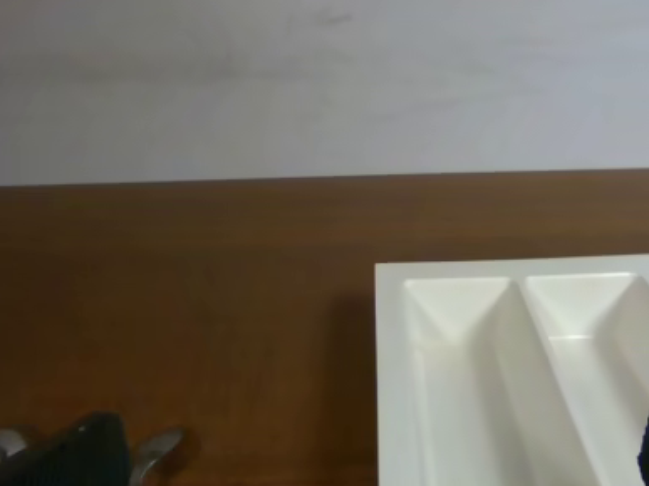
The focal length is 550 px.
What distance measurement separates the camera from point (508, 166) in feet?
1.933

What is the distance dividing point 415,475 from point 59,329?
298 millimetres

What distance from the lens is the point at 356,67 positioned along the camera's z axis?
0.553 meters

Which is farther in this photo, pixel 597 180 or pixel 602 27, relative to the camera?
pixel 597 180

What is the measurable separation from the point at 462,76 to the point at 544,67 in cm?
8.5

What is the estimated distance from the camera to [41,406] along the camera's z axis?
1.142 ft

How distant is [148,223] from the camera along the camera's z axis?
547 mm

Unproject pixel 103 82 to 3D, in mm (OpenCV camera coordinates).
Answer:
(-222, -163, 581)

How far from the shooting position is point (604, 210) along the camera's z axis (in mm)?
502

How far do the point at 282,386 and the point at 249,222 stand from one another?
226 millimetres

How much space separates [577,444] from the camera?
23.3cm

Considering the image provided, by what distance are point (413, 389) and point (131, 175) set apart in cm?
46.7

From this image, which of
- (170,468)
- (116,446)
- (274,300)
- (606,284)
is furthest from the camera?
(274,300)

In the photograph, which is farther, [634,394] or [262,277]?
[262,277]

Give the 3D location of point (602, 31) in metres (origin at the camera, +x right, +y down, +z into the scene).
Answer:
(0.279, -0.213, 0.515)

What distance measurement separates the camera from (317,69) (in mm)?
556

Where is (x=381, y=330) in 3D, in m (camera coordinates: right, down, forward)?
(0.032, 0.049, 0.301)

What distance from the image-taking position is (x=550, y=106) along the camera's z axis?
55.4cm

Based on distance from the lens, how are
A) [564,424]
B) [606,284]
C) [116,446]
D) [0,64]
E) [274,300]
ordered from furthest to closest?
[0,64] > [274,300] > [606,284] > [564,424] > [116,446]

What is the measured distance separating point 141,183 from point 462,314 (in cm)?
42.4

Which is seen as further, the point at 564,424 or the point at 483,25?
the point at 483,25

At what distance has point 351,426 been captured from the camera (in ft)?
1.017

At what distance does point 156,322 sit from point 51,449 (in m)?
0.340
